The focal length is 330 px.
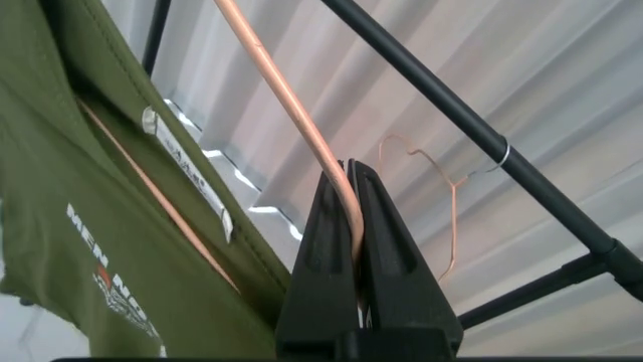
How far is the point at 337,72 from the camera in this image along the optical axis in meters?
1.158

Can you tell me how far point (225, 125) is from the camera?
1529mm

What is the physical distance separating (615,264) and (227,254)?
438 millimetres

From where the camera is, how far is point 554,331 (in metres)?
1.109

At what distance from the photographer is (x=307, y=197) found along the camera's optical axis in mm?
1491

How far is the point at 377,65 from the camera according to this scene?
1.074m

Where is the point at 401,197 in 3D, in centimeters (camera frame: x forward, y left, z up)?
(120.5, -30.4, -6.3)

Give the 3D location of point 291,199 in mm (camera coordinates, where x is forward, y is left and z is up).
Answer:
(1566, 131, -92)

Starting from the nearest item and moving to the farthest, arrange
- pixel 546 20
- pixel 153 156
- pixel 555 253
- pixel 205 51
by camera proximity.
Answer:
1. pixel 153 156
2. pixel 546 20
3. pixel 555 253
4. pixel 205 51

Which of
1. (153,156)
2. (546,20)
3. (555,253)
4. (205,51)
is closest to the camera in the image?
(153,156)

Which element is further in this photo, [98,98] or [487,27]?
[487,27]

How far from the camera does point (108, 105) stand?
6.64 inches

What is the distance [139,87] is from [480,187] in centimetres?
108.2

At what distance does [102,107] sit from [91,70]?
0.018 meters

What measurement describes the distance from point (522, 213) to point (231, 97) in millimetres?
1199

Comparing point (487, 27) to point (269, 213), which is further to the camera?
point (269, 213)

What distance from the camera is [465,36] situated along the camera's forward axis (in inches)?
35.76

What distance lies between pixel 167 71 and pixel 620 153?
1.754 metres

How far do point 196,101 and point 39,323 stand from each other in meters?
1.075

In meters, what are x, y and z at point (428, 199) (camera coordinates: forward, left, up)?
(1.160, -0.390, -0.068)

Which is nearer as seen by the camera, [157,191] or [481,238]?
[157,191]

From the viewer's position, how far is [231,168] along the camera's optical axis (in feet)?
5.373

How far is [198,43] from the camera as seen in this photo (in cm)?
145.3
